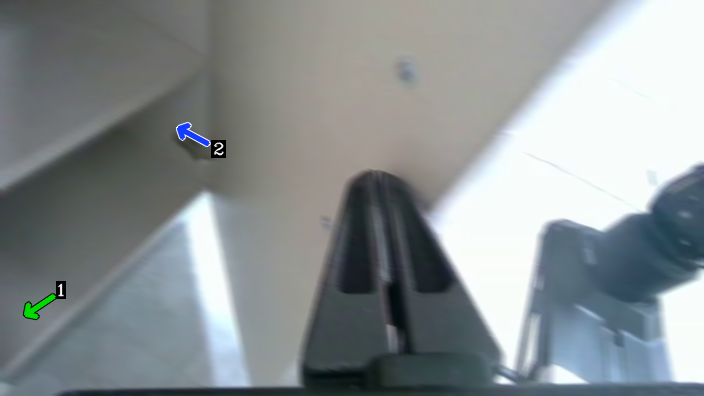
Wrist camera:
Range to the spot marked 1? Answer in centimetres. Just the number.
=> 47.1
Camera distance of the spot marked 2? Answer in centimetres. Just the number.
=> 56.9
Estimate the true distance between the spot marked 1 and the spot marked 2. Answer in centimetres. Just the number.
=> 32.6
